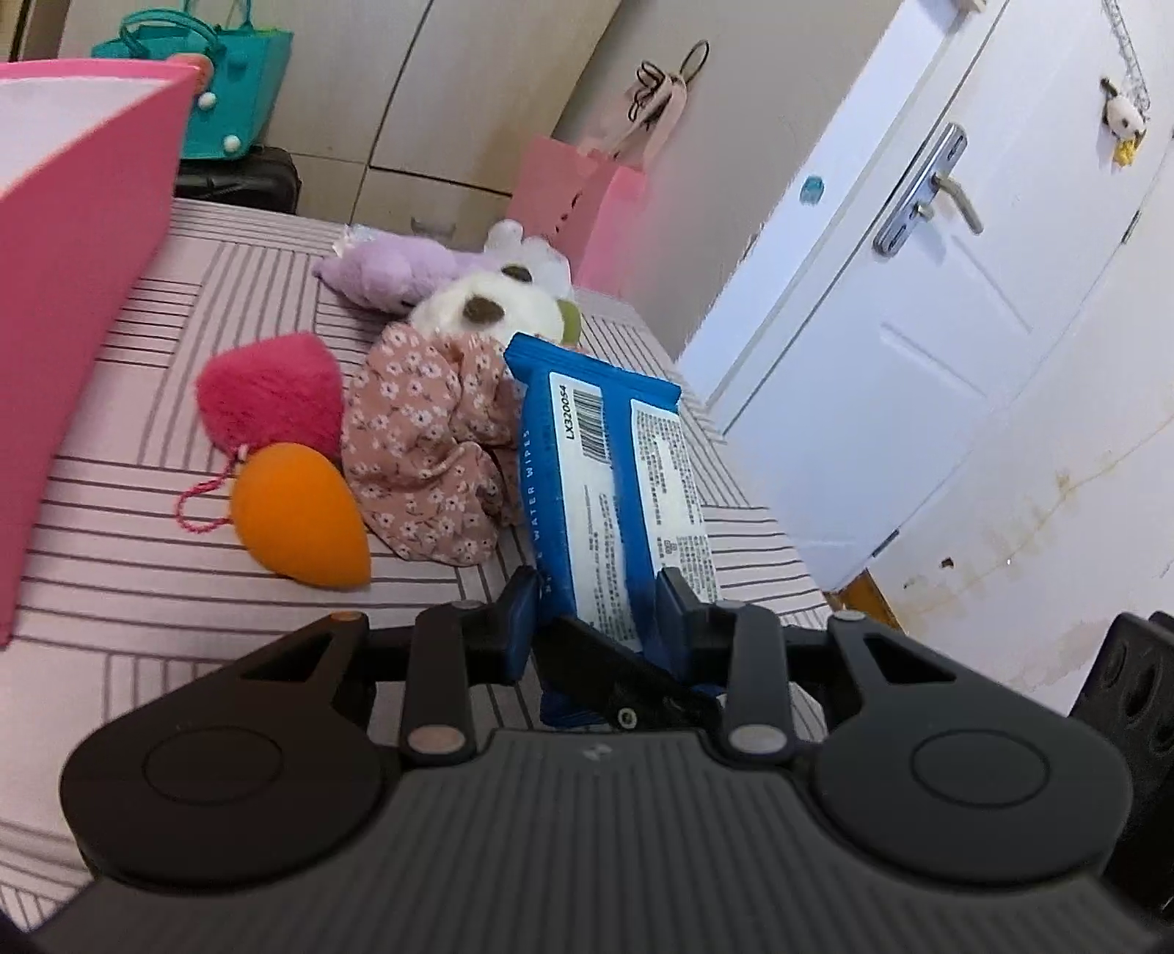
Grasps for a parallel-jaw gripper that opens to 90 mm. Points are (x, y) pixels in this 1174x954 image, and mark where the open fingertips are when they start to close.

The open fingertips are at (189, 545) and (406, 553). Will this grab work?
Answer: Yes

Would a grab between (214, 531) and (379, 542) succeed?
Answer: Yes

